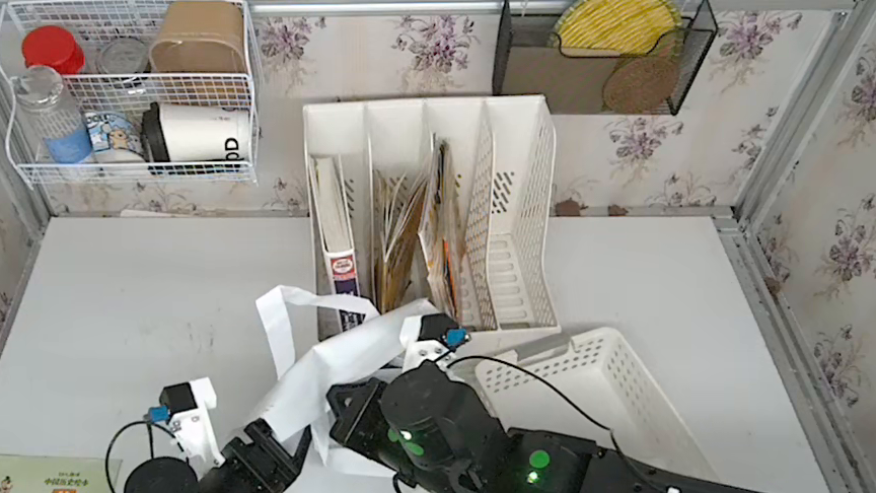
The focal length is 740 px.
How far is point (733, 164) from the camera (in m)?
1.209
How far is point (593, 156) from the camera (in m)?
1.196
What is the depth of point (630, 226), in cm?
125.1
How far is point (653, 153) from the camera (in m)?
1.193
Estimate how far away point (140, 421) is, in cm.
68.7
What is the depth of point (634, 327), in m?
1.083
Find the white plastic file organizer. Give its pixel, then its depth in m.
(449, 200), 0.902 m
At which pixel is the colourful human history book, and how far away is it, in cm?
(441, 207), 92.3 cm
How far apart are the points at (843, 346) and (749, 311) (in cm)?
12.8
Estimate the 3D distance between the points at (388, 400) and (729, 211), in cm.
94.4
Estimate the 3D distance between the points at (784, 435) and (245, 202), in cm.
87.6
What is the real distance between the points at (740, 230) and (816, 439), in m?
0.407
